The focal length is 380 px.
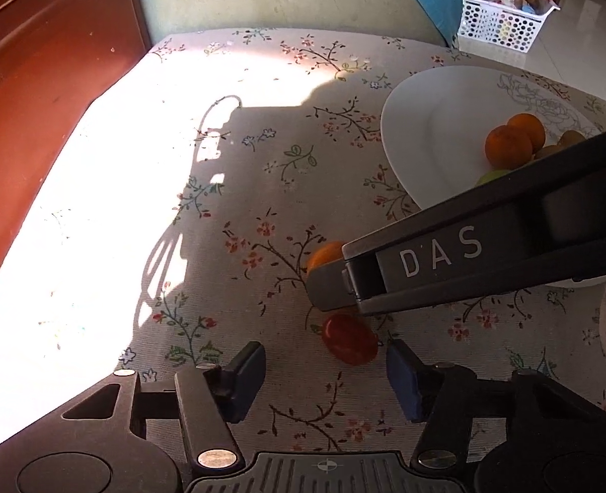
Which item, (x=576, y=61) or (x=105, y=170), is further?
(x=576, y=61)

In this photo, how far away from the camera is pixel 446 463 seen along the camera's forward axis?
57 millimetres

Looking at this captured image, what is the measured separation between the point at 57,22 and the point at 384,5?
28.5 centimetres

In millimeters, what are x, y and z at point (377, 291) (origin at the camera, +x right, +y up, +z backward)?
(19, -11, -93)

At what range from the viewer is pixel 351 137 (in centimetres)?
24.7

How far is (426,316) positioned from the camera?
178 mm

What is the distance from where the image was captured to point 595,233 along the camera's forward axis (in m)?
0.045

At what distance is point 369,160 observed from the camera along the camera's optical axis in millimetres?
236

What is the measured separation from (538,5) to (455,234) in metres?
1.350

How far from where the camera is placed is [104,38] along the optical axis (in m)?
0.276

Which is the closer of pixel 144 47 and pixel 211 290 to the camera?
pixel 211 290

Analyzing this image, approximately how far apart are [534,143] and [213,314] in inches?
8.98

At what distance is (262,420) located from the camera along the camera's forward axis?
0.154 metres

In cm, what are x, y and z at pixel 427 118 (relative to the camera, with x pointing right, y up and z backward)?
(8.6, 9.1, -24.3)

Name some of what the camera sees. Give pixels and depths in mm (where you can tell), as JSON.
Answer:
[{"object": "tomato", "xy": [349, 339], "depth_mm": 161}, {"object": "orange", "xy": [325, 256]}]

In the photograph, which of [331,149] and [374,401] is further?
[331,149]

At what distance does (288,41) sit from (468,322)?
11.22 inches

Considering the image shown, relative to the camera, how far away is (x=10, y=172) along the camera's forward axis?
212 mm
